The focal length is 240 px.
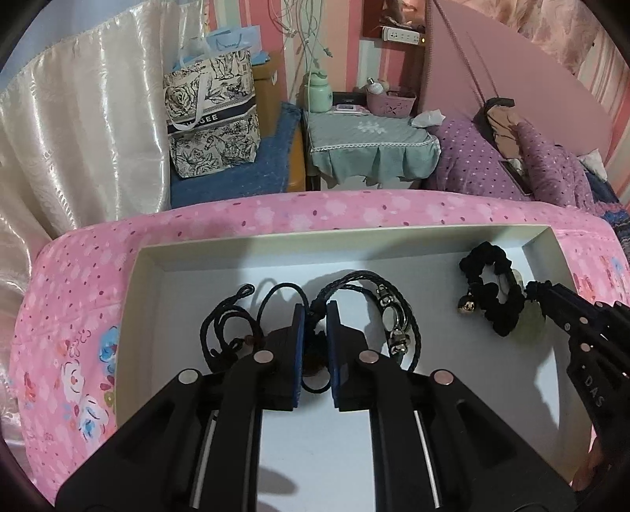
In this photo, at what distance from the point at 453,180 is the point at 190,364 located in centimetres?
82.7

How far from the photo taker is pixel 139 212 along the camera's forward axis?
0.42m

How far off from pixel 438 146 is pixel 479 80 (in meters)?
0.41

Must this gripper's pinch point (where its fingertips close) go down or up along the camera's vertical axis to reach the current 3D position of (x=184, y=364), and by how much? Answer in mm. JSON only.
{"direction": "down", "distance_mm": 36}

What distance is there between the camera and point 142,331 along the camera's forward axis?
122mm

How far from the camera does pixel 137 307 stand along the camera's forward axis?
122mm

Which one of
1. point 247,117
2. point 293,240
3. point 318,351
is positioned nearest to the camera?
point 318,351

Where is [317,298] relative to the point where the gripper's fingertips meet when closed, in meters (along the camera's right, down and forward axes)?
(0.002, -0.008, 0.009)

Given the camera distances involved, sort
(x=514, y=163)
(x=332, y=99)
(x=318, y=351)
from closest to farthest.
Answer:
(x=318, y=351)
(x=514, y=163)
(x=332, y=99)

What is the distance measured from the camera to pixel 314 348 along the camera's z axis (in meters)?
0.12

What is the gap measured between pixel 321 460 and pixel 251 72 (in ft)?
2.40

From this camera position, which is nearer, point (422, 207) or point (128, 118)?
point (422, 207)

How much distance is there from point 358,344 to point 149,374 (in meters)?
0.14

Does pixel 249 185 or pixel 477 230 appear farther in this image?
pixel 249 185

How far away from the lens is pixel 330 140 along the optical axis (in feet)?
2.44

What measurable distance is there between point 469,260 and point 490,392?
9.6 centimetres

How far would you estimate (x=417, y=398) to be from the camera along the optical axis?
2.41 inches

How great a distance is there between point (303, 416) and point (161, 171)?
19.30 inches

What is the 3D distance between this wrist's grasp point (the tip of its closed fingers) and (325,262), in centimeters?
3.9

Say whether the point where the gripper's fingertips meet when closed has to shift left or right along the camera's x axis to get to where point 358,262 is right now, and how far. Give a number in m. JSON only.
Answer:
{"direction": "right", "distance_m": 0.029}

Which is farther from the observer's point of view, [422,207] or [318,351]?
[422,207]

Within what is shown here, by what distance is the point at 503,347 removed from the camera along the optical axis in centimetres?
12.6

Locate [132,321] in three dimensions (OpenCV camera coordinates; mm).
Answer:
(-112, 44, 115)

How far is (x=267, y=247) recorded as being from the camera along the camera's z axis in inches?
5.57

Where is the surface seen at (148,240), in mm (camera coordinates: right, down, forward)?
(-139, -9, 169)

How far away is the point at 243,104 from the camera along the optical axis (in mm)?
507

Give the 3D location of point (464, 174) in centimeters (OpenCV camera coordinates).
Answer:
(48.0, -24.6, 64.5)
